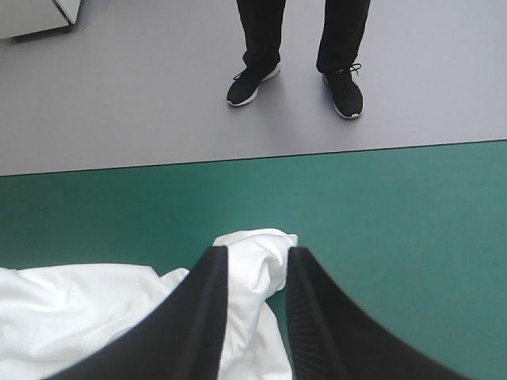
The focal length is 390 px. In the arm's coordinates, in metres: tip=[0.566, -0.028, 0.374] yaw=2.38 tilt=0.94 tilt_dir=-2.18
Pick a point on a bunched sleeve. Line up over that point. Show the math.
Bunched sleeve: pixel (254, 238)
Going straight down, the gripper lands at: (312, 371)
Gap right in the picture ≈ -0.045 m
Gap up in the picture ≈ 0.106 m
Picture right, in the arm's axes = (cos(yaw), sin(yaw)) = (cos(2.38), sin(2.38)) = (-0.724, 0.690)
Picture up, in the arm's axes = (-sin(yaw), cos(yaw)) = (-0.690, -0.724)
Move = gap right × picture right + gap up × picture up = -0.045 × (-0.724, 0.690) + 0.106 × (-0.690, -0.724) = (-0.041, -0.108) m
Target = tip + move = (0.566, -0.028) + (-0.041, -0.108) = (0.525, -0.136) m
Distance to move = √((-0.041)² + (-0.108)²) = 0.116 m
Lined up to begin with (within 0.02 m)? 0.116 ≥ 0.02, so no
